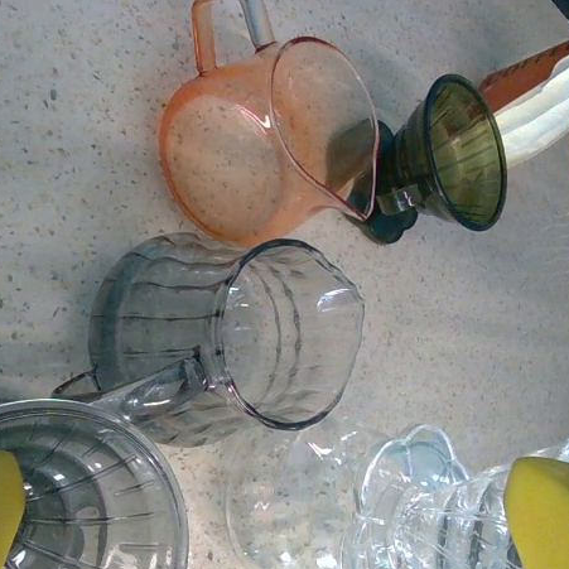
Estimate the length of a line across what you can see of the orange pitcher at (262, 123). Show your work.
Actual size ≈ 11.8 cm
Opposite edges: (162, 123), (376, 123)
Apparent size = 376 − 162 = 214 px
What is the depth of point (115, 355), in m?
0.216
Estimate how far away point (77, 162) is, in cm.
24.4
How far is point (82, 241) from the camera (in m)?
0.242
